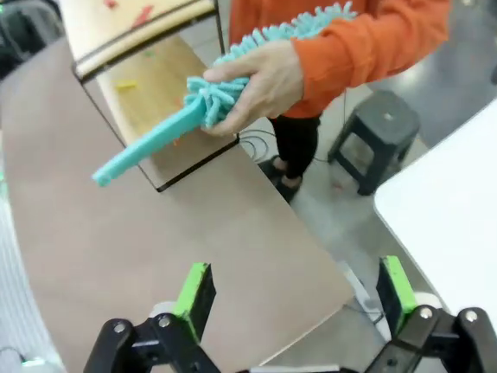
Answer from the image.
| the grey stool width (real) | 25.7 cm |
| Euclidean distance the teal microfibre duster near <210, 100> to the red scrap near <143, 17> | 17.6 cm |
